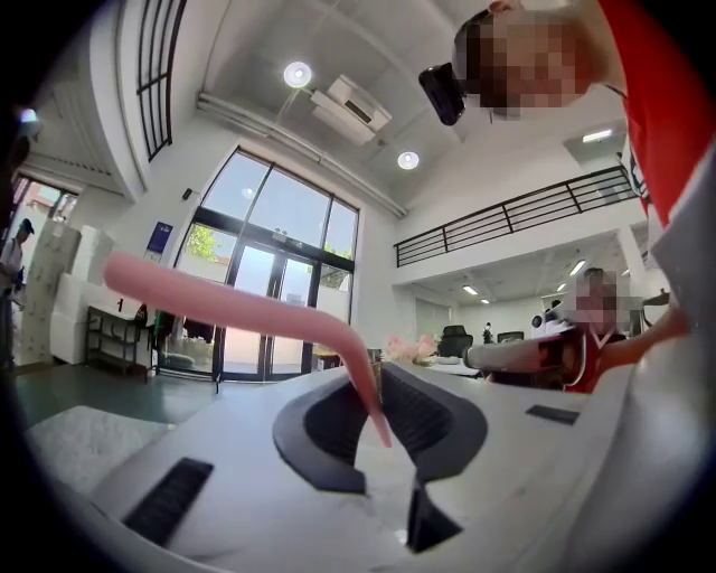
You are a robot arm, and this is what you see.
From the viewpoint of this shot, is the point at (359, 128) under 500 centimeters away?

Yes.

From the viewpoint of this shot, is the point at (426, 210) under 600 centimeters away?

Yes.

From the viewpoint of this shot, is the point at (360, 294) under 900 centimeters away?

Yes.

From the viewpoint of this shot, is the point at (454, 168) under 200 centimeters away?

No.

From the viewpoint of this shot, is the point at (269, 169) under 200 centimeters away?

No.

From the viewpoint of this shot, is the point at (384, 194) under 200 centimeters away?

No.

